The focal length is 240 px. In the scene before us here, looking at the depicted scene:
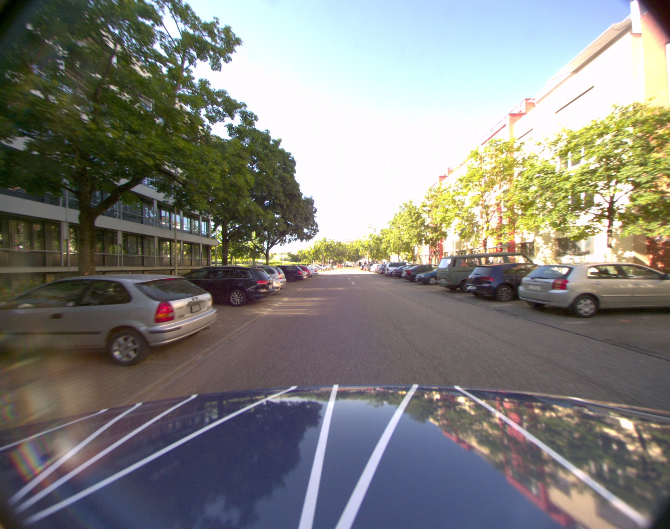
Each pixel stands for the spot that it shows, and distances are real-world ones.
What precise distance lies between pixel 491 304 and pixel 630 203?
686 centimetres

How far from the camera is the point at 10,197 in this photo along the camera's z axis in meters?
13.4

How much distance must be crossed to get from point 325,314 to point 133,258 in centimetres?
2275

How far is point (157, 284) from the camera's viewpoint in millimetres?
4467

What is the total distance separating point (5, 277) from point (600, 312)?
26.3m

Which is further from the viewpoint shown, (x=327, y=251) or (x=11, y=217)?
(x=327, y=251)

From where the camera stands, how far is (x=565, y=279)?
20.8 ft

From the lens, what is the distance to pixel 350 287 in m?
16.5

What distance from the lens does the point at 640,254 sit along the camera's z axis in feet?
45.8

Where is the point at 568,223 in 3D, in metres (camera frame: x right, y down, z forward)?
(11.38, -2.15, 11.56)

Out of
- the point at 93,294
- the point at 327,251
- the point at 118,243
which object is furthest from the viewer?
the point at 327,251

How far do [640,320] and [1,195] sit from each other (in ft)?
91.9

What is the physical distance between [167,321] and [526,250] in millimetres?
29080

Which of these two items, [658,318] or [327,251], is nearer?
[658,318]

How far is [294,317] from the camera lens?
764cm

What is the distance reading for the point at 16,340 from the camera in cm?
347

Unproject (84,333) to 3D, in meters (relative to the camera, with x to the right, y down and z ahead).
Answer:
(-3.70, 0.98, 3.47)

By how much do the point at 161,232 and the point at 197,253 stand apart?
826cm

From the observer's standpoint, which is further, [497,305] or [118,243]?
[118,243]

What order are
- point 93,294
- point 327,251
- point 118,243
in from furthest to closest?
point 327,251
point 118,243
point 93,294

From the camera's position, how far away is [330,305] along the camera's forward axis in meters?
9.53

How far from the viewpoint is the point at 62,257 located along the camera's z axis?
48.8 feet

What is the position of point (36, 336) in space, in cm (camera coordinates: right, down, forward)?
(-442, 102, 347)
